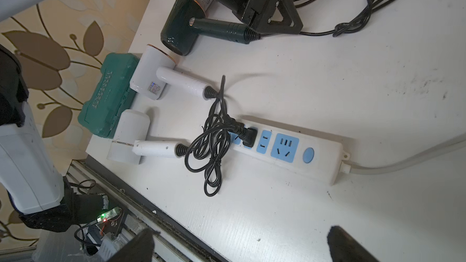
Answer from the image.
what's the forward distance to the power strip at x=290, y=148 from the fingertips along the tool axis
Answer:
0.149 m.
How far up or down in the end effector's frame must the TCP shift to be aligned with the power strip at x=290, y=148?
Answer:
Down: 0.031 m.
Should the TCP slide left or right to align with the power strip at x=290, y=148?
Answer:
Right.
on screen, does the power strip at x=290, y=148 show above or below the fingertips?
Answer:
Above.
